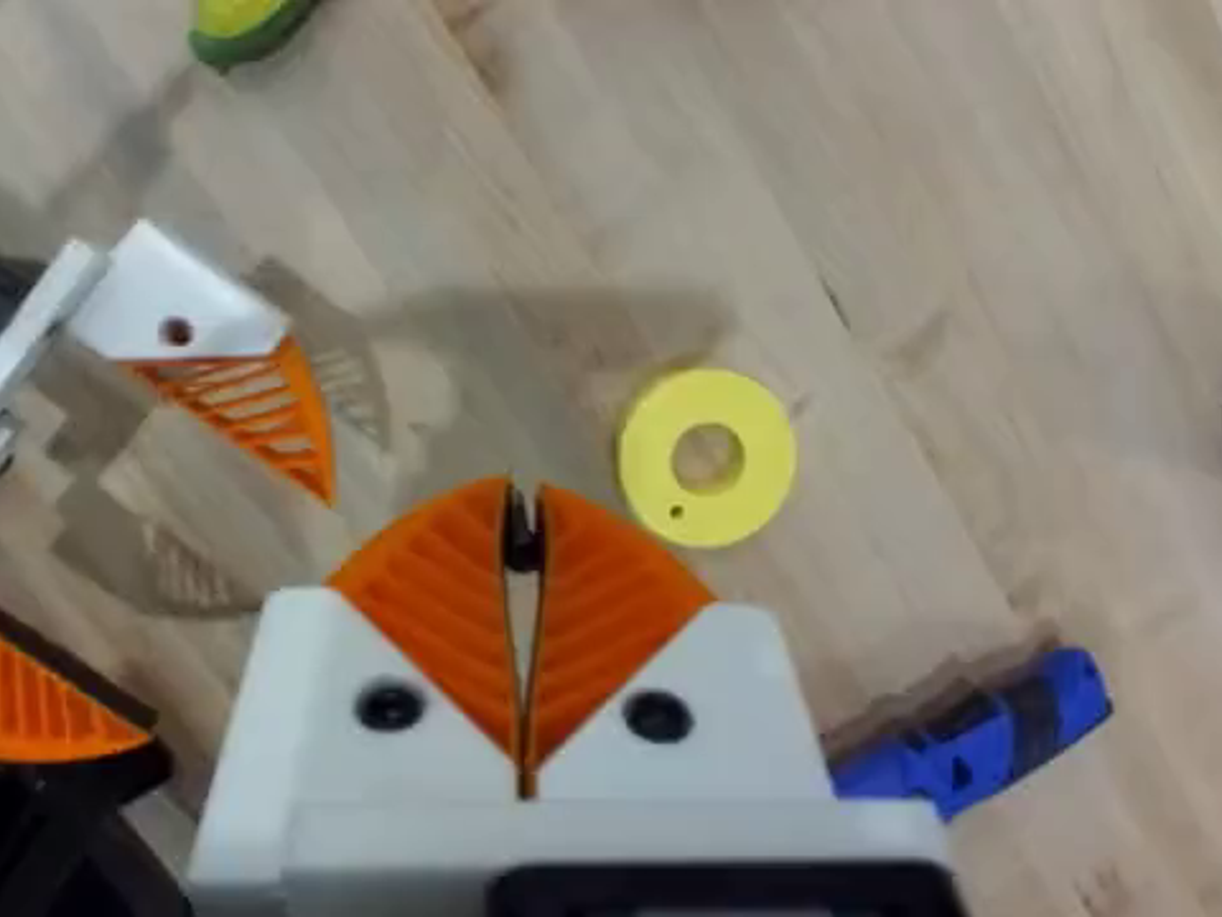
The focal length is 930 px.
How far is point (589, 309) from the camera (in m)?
0.46
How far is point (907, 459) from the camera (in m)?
0.48
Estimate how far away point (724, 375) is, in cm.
45.3
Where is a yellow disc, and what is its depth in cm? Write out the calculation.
Pixel: (701, 518)
Opposite edges: (619, 458), (795, 458)
Size in pixels = 795 - 619 = 176 px
Physical size ≈ 8.8 cm
Depth = focal length · physical size / size in pixels = 930 · 8.8 / 176 = 46.5 cm
